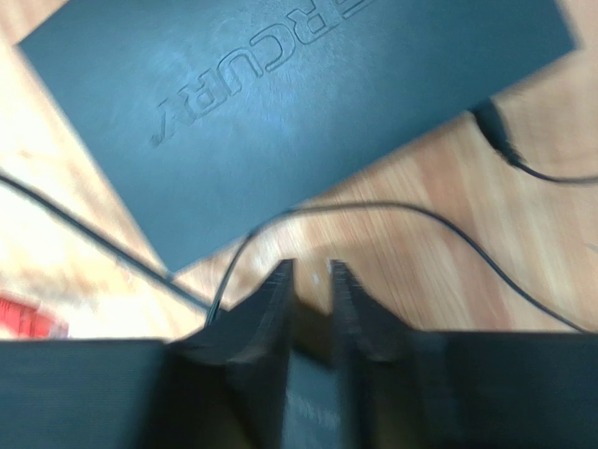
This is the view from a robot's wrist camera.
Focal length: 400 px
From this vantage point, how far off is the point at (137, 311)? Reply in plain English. In this image, the depth of the point at (137, 311) is roughly 19.4 cm.
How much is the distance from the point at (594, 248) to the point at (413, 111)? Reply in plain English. The straight-line distance between the point at (594, 248) and the point at (413, 111) is 9.4 cm.
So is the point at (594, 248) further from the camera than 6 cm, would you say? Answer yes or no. Yes.
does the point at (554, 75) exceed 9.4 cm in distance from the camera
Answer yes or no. Yes.
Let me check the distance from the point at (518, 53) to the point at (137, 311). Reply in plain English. In the real scene, the point at (518, 53) and the point at (137, 311) are separated by 18.7 cm, point to point.
